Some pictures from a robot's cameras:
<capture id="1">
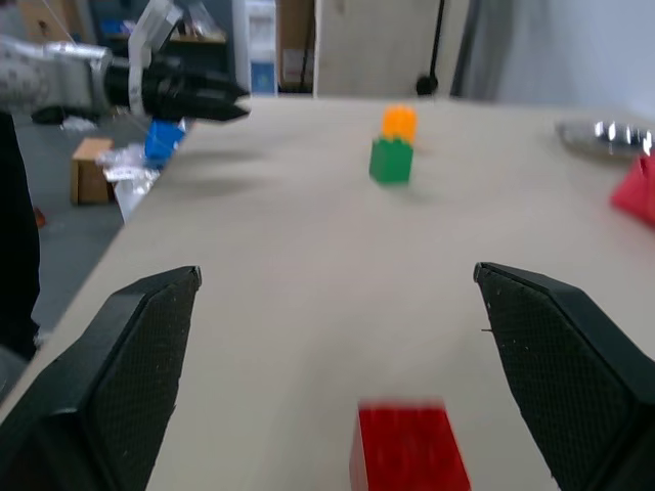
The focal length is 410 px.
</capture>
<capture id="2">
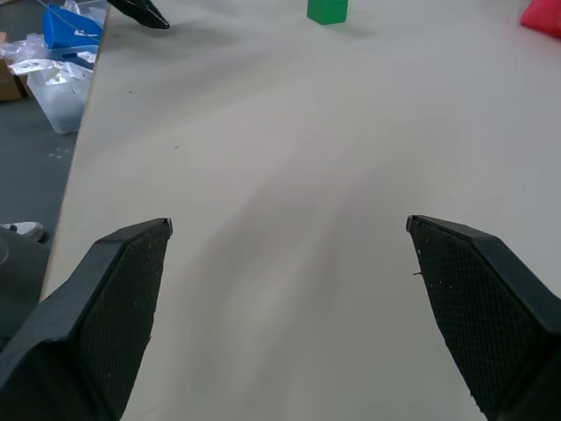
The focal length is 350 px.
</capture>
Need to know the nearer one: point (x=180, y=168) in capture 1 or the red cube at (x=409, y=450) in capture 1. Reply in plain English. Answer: The red cube at (x=409, y=450) in capture 1 is closest.
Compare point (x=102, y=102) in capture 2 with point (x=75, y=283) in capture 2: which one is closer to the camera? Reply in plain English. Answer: Closer: point (x=75, y=283) in capture 2
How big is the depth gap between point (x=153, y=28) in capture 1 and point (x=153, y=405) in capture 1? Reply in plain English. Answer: 0.313 meters.
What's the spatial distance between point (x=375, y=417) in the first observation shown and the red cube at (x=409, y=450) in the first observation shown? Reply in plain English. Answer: About 0.016 meters apart.
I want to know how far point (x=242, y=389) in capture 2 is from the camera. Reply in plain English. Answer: It's roughly 0.111 meters from the lens.
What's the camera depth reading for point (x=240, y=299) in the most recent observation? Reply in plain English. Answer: Close to 0.136 meters.
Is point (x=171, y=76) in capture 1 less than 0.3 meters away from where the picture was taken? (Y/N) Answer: N
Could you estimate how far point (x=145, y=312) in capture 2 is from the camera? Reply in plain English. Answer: It's 0.080 meters away.
